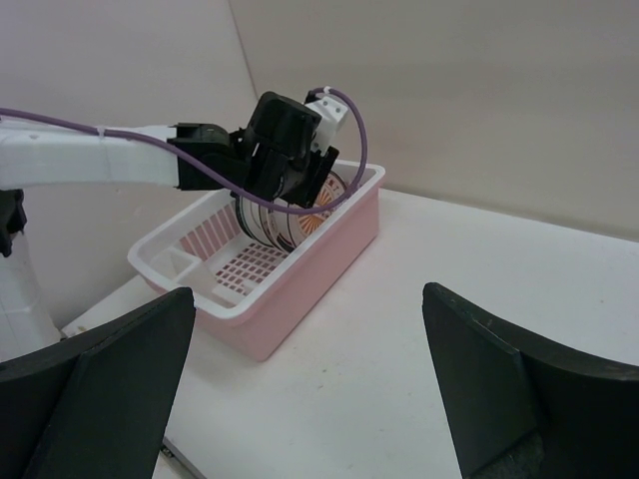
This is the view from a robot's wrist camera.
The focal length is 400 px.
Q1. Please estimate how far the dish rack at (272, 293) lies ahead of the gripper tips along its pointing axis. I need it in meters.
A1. 0.222 m.

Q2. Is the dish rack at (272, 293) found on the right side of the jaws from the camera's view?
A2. No.

